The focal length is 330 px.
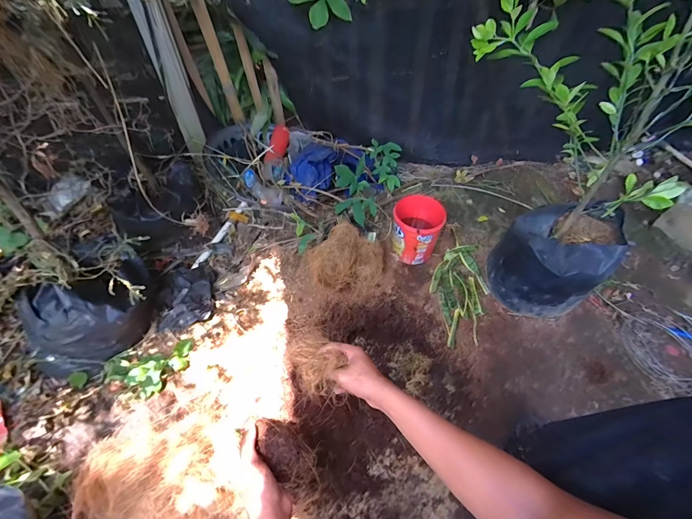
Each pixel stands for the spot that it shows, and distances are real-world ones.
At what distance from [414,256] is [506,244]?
0.248m

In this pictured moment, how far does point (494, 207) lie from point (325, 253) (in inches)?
25.88

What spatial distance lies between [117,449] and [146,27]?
1.043 metres

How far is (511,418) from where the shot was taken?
70.6 centimetres

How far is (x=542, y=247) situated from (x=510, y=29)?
0.440m

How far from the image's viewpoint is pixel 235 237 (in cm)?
105.3

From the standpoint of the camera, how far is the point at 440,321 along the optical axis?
874mm

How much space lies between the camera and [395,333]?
33.44 inches

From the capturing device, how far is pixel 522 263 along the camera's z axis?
0.755 m

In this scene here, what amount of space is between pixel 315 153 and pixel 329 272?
420mm

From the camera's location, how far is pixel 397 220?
912mm

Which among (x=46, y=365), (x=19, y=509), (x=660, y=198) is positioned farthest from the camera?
(x=46, y=365)

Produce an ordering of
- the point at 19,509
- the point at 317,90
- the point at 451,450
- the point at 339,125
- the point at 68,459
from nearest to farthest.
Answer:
the point at 451,450, the point at 19,509, the point at 68,459, the point at 317,90, the point at 339,125

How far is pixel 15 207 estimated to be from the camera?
2.116ft

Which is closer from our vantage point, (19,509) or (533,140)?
(19,509)

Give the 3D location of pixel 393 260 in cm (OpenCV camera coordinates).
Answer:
(14.4, 0.4, 100.8)

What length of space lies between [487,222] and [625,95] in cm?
54.8

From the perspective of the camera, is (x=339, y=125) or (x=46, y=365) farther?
(x=339, y=125)

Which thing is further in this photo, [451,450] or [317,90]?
[317,90]

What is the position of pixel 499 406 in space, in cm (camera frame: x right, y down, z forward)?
(33.8, 32.2, 72.7)

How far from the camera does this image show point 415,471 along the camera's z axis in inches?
25.77

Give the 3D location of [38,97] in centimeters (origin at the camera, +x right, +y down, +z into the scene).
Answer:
(-58.6, -30.9, 63.1)

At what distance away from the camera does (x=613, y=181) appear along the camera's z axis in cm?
138.0
